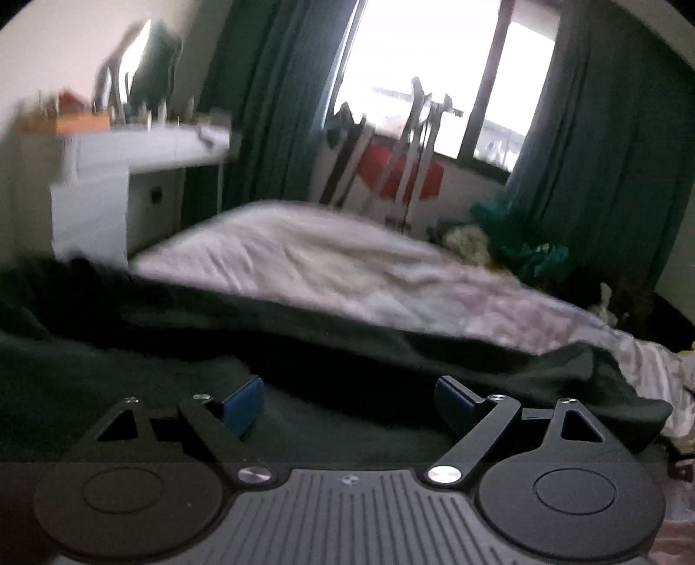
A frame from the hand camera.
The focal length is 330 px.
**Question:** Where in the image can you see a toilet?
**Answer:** I don't see a toilet.

